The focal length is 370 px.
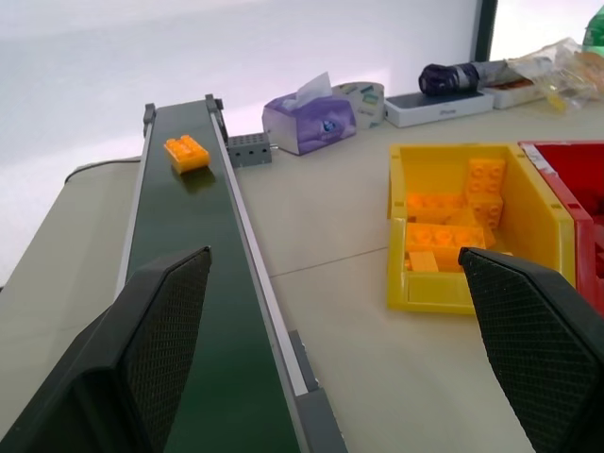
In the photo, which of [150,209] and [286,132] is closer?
[150,209]

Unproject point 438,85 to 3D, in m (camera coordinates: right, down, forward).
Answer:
(0.243, -0.253, 0.660)

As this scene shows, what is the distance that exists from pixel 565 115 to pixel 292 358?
25.76 inches

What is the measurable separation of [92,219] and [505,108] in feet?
2.255

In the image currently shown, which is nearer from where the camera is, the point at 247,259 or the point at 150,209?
the point at 247,259

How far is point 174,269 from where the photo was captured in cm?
8.0

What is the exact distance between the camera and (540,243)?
267 mm

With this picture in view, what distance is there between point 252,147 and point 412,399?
412 mm

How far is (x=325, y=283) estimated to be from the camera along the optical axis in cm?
32.8

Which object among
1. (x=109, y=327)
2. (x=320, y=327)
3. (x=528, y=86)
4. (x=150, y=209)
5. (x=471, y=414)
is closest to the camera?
(x=109, y=327)

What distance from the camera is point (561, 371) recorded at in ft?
0.211

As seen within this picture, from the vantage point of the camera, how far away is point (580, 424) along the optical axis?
61 millimetres

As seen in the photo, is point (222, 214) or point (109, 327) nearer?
point (109, 327)

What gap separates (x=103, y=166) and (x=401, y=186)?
0.526 m

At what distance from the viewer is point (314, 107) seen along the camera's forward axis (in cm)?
57.1

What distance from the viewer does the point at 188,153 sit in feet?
1.262

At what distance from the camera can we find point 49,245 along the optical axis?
43.9cm

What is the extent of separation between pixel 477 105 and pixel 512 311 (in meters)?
0.664

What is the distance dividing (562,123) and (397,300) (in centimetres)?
51.7

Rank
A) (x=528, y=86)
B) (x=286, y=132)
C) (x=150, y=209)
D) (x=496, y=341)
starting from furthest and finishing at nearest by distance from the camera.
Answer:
(x=528, y=86) > (x=286, y=132) > (x=150, y=209) > (x=496, y=341)

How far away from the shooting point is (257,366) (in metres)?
0.177

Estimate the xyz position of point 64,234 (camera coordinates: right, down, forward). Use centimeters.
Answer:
(-29.3, 0.9, 45.7)

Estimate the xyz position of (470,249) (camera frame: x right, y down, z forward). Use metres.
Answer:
(0.046, 0.006, 0.101)
